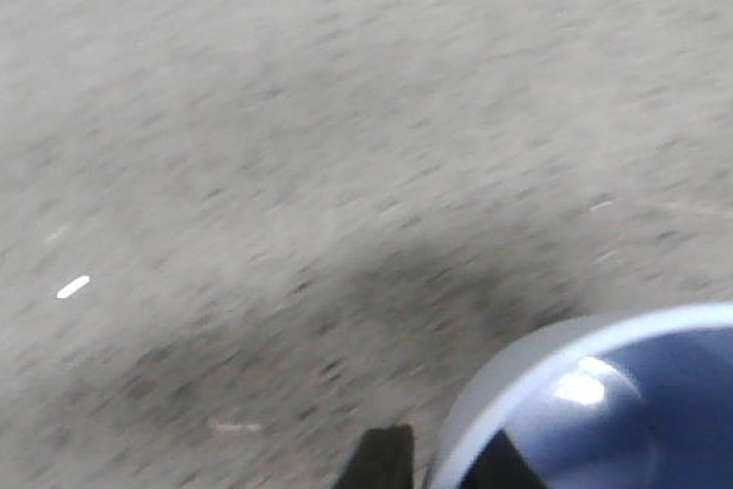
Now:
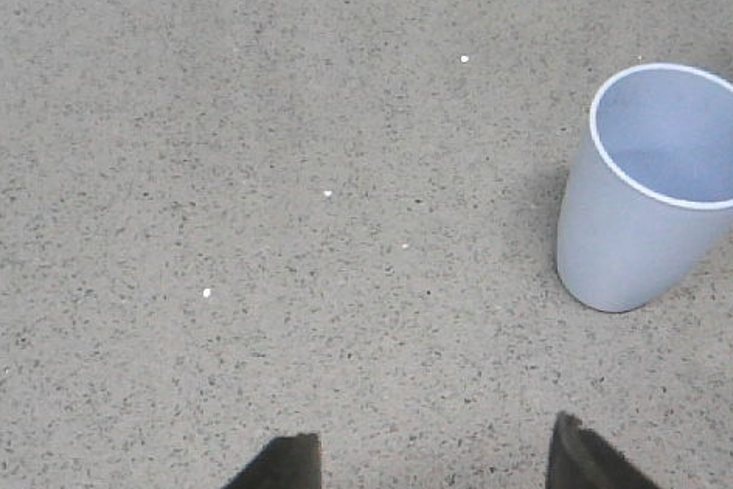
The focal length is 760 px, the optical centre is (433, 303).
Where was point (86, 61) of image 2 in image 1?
out of view
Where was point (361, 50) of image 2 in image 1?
out of view
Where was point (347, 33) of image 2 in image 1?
out of view
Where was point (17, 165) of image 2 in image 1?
out of view
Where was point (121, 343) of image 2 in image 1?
out of view
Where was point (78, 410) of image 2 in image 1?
out of view
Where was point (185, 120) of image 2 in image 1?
out of view
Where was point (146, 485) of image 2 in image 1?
out of view
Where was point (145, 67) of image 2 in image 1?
out of view
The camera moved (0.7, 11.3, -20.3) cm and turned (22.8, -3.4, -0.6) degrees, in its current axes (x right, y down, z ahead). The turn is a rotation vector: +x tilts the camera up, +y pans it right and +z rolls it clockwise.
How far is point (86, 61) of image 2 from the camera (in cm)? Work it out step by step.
In image 1: out of view, so can't triangulate
Estimated depth ≈ 44.0 cm
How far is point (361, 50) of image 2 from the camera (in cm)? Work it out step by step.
In image 1: out of view, so can't triangulate
Estimated depth ≈ 46.9 cm
